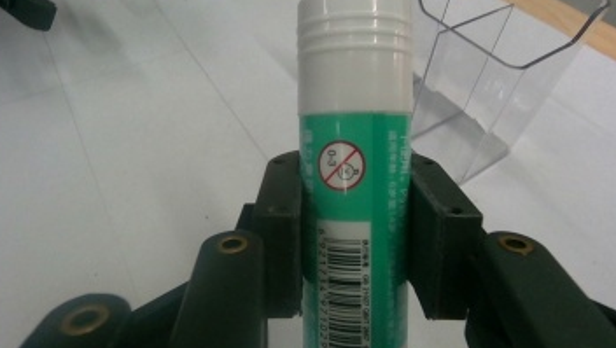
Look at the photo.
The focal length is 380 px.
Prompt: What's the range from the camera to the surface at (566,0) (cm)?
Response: 17.9 cm

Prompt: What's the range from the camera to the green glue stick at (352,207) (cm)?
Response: 8.2 cm

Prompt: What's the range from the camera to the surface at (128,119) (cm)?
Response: 25.0 cm

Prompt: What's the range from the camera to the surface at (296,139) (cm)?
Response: 24.4 cm

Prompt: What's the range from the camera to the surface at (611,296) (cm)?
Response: 18.6 cm

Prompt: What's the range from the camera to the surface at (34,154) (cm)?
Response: 23.0 cm

